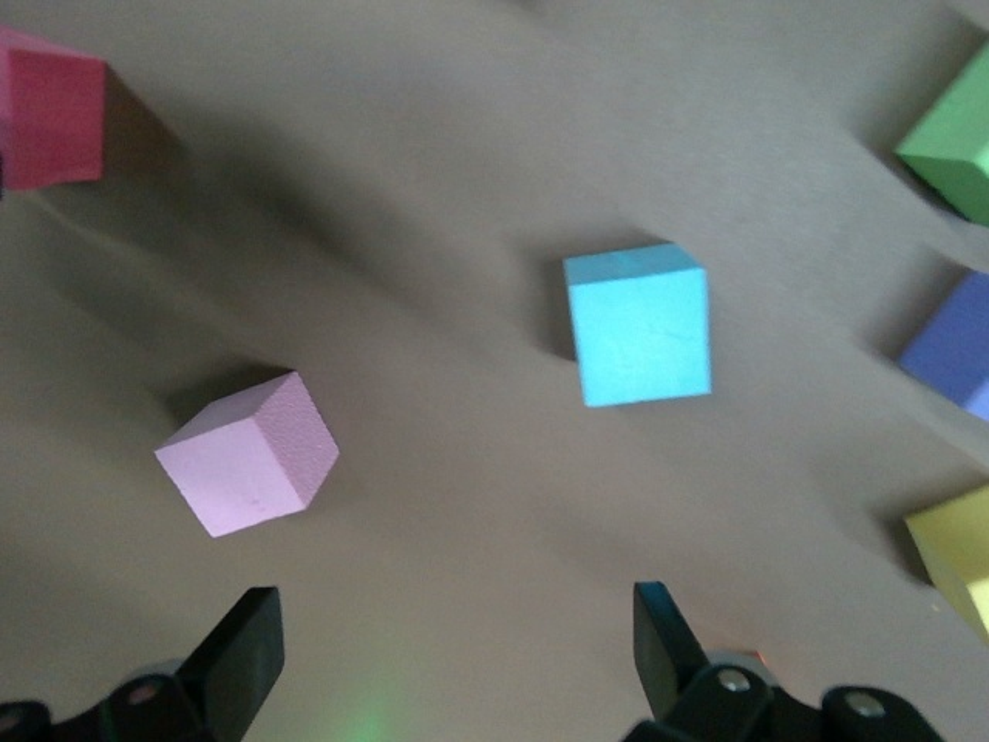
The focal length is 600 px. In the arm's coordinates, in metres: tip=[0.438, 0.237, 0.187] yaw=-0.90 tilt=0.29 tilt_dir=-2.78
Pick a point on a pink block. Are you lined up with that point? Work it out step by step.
Pink block: pixel (249, 462)
Where the gripper would land: (504, 351)
Offset right in the image ≈ -0.127 m
Offset up in the image ≈ -0.040 m
Image right, in the arm's axes = (cos(yaw), sin(yaw)) = (cos(-0.90), sin(-0.90)) = (0.622, -0.783)
Image up, in the arm's axes = (-sin(yaw), cos(yaw)) = (0.783, 0.622)
Move = offset right × image right + offset up × image up = -0.127 × (0.622, -0.783) + (-0.040) × (0.783, 0.622) = (-0.110, 0.075) m
New position = tip + move = (0.438, 0.237) + (-0.110, 0.075) = (0.328, 0.312) m
Length of the move = √((-0.110)² + 0.075²) = 0.133 m
Lined up (within 0.02 m)? 0.133 ≥ 0.02, so no
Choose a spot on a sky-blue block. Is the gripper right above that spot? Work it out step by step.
Sky-blue block: pixel (637, 300)
Where the gripper would land: (504, 351)
Offset right in the image ≈ 0.063 m
Offset up in the image ≈ 0.046 m
Image right, in the arm's axes = (cos(yaw), sin(yaw)) = (cos(-0.90), sin(-0.90)) = (0.622, -0.783)
Image up, in the arm's axes = (-sin(yaw), cos(yaw)) = (0.783, 0.622)
Move = offset right × image right + offset up × image up = 0.063 × (0.622, -0.783) + 0.046 × (0.783, 0.622) = (0.075, -0.021) m
New position = tip + move = (0.438, 0.237) + (0.075, -0.021) = (0.513, 0.216) m
Length of the move = √(0.075² + (-0.021)²) = 0.078 m
Lined up (within 0.02 m)? 0.078 ≥ 0.02, so no
